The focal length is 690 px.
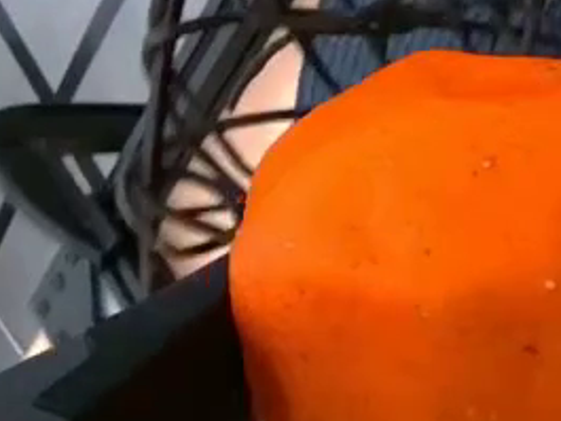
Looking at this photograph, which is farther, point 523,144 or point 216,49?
point 216,49

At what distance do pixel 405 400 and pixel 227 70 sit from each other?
8.59 inches

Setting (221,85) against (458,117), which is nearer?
(458,117)

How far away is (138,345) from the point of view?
0.079 meters

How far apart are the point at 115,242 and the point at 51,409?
0.262 meters

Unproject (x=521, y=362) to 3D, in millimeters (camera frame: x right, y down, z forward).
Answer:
(26, 17, 71)

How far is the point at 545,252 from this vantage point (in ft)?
0.227

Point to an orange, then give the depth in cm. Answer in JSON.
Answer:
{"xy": [507, 288], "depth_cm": 7.0}

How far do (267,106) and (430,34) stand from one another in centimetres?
9.7

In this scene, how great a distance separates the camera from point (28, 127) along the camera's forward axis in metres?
0.370

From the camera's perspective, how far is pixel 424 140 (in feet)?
0.250

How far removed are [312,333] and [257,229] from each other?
0.014 meters

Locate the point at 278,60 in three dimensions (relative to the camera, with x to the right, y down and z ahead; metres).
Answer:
(0.000, -0.059, 0.274)

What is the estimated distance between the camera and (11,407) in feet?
0.224

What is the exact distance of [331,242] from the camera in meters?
0.078

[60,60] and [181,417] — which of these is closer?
[181,417]

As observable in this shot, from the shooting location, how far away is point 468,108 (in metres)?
0.077

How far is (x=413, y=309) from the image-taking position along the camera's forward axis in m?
0.074
